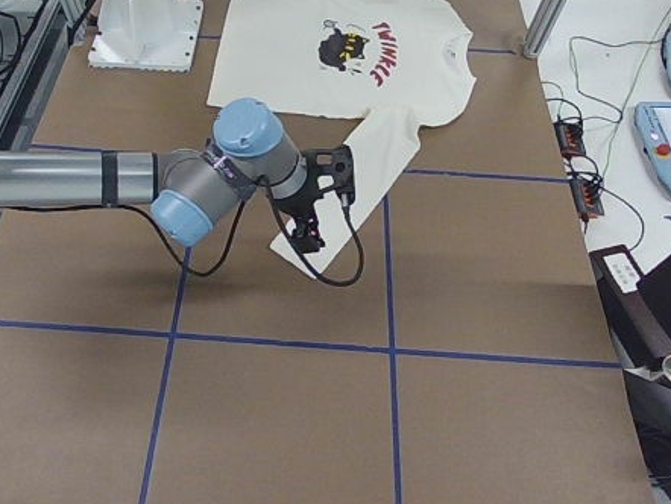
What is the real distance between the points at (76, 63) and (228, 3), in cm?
44.2
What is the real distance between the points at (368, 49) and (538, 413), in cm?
91.6
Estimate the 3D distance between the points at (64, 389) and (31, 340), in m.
0.116
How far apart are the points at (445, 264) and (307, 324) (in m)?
0.302
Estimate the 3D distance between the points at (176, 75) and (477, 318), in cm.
88.7
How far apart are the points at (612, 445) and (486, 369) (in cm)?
21.8
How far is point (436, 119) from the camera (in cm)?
130.7
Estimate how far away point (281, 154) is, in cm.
69.1
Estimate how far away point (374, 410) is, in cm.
95.1
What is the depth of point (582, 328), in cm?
103.2
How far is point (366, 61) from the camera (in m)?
1.427
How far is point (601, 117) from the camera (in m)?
1.462
